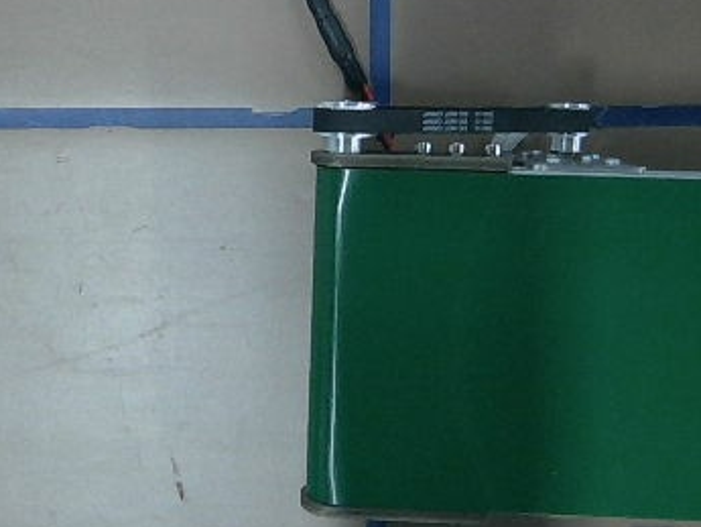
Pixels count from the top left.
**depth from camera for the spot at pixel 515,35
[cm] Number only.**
44.9

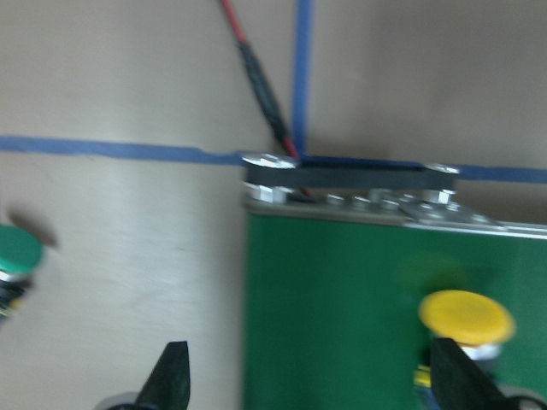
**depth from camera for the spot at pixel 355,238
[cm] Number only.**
21.5

